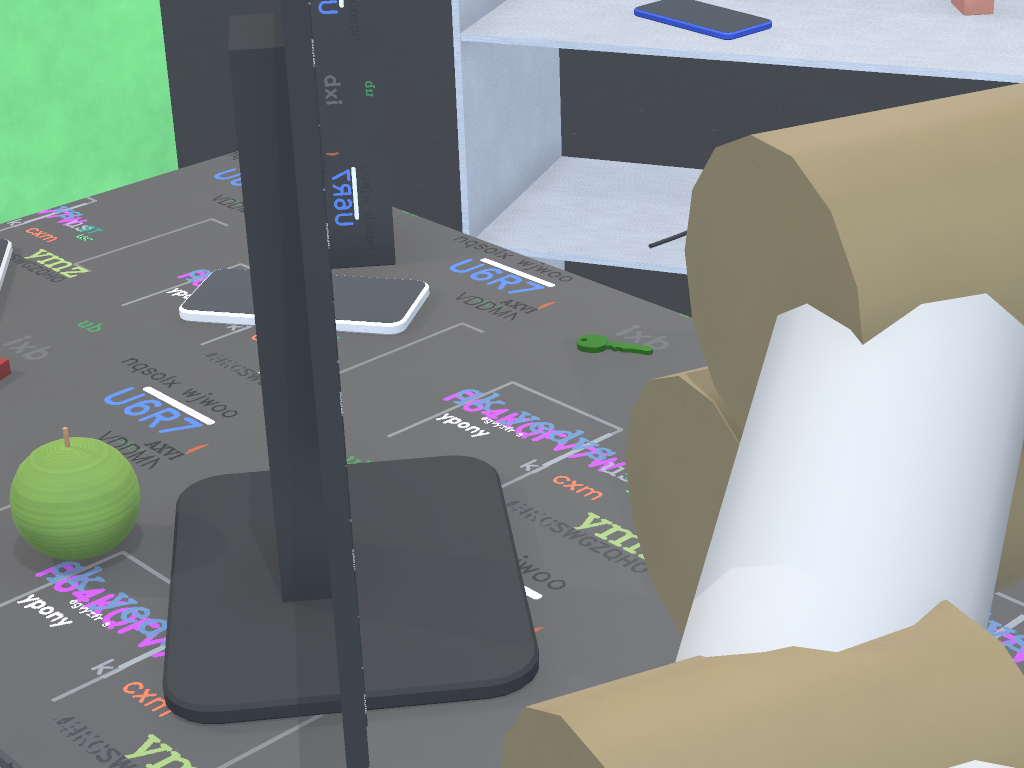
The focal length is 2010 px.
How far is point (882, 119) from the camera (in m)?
0.641
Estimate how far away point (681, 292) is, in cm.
286.4
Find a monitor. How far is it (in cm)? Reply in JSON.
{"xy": [403, 510], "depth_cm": 103.4}
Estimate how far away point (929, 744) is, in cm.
51.0
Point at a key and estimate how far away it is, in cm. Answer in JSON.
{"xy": [604, 344], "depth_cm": 122.3}
